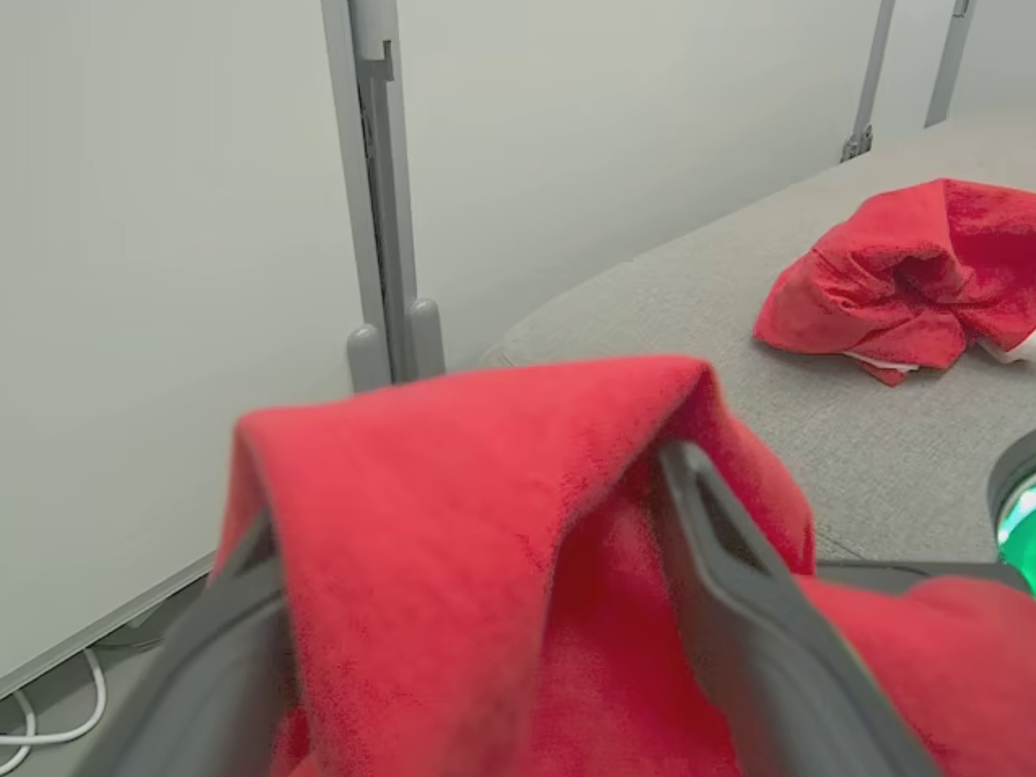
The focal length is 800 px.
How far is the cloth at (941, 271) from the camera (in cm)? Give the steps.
Physical size: about 11.6 cm
Endpoints: (917, 369), (965, 181)
Size in pixels = sqrt((965 - 917)^2 + (369 - 181)^2) = 194 px
Depth = focal length * physical size / size in pixels = 800 * 11.6 / 194 = 47.8 cm
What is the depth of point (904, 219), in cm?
44.5
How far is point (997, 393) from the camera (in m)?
0.456
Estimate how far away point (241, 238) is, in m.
0.670
